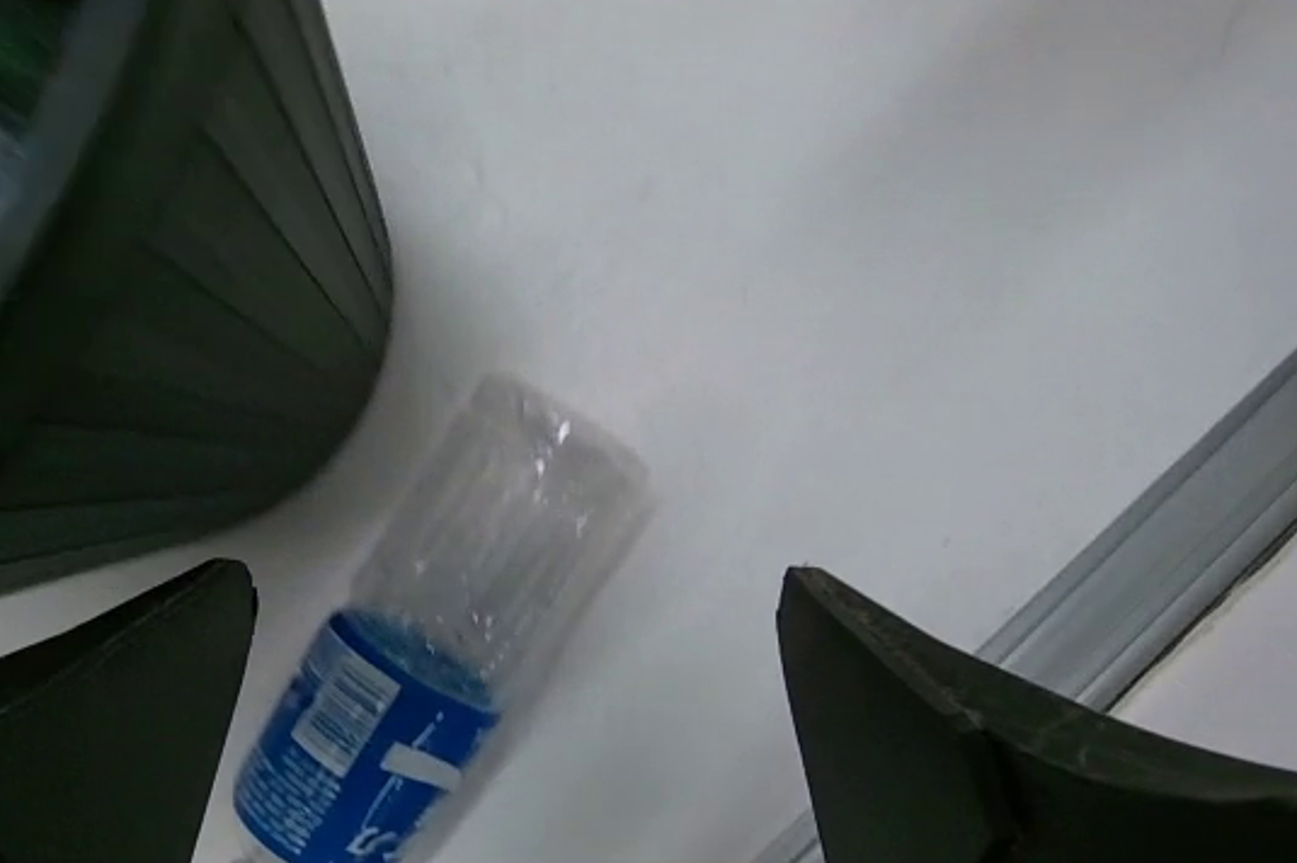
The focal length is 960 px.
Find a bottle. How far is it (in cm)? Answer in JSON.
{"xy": [527, 507], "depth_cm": 34.6}
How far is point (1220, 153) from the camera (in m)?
0.355
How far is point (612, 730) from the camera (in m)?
0.344
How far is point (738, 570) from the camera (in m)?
0.347
